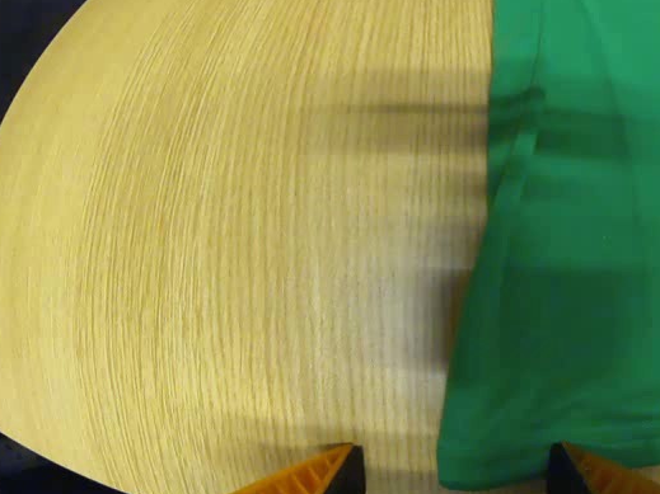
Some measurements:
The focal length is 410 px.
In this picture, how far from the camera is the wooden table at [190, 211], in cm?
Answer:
16.4 centimetres
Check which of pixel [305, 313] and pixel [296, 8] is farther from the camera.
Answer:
pixel [296, 8]
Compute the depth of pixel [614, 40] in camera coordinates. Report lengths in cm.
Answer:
12.8 centimetres
